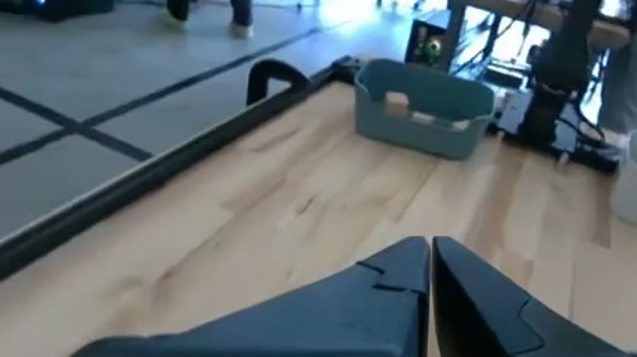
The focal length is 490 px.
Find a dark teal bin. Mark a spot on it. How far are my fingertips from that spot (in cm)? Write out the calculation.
Where the fingertips would meet: pixel (429, 260), depth ≈ 11.0 cm
Dark teal bin: pixel (450, 100), depth ≈ 77.8 cm
Forward = object depth − fingertip depth = 77.8 − 11.0 = 66.8 cm
Right of the fingertips ≈ 9.6 cm
Down from the fingertips ≈ -13.9 cm
Straight-line distance = √(forward² + right² + down²) = √(66.8² + 9.6² + (-13.9)²) = 68.9 cm
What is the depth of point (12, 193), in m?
1.665
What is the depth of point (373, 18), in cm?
441.8
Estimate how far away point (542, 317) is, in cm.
6.8
